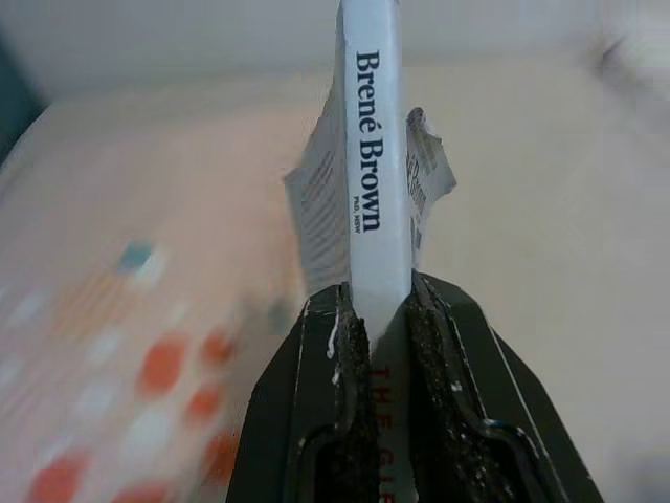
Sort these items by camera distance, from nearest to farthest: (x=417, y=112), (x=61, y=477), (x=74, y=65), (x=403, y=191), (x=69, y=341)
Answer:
(x=403, y=191)
(x=417, y=112)
(x=61, y=477)
(x=69, y=341)
(x=74, y=65)

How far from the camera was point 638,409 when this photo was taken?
37.8 centimetres

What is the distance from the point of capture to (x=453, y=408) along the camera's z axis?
2.46 inches

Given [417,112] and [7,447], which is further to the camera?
[7,447]

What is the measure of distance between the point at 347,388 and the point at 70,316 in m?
0.28

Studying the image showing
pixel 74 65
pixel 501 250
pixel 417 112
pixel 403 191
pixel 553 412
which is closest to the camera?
pixel 553 412

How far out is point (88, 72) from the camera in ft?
2.76

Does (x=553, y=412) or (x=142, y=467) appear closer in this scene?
(x=553, y=412)

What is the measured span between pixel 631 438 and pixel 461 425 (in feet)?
1.31

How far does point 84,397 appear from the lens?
0.25 metres

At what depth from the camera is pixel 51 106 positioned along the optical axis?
83.7 centimetres

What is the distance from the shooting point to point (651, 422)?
0.37 m

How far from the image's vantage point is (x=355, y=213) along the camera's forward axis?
0.09 metres

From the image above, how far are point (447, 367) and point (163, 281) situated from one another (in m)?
0.27

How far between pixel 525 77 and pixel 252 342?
0.76 metres

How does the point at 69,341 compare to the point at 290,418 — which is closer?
the point at 290,418

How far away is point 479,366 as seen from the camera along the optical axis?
6.6 centimetres

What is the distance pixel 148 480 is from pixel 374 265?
21.3cm

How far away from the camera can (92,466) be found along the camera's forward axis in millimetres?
225

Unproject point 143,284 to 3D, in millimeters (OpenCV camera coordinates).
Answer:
(-138, 21, 296)

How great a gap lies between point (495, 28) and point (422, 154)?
0.87 meters

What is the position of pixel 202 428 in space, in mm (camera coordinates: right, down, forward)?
(-82, 102, 250)

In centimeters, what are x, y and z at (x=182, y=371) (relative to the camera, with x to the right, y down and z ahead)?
(-9.9, 7.3, 26.5)
